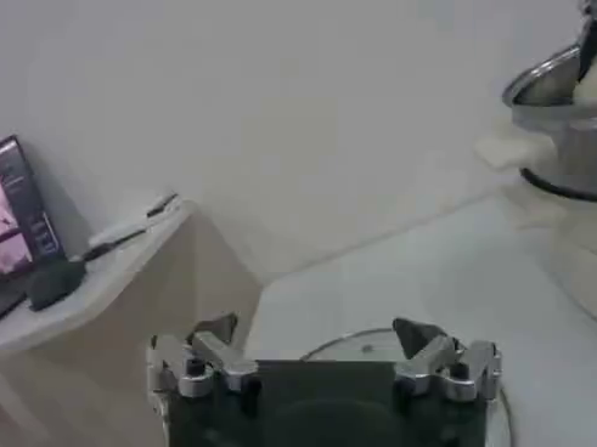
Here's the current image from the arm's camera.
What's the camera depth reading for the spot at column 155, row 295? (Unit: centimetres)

Approximately 84.6cm.

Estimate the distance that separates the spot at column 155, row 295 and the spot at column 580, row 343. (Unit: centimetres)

Somewhere around 74.0cm.

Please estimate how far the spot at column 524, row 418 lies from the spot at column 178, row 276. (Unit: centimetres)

I get 65.7cm.

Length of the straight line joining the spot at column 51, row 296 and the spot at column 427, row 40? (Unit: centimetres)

64.8cm or so.

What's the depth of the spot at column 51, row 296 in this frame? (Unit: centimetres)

It's roughly 51.1cm from the lens.

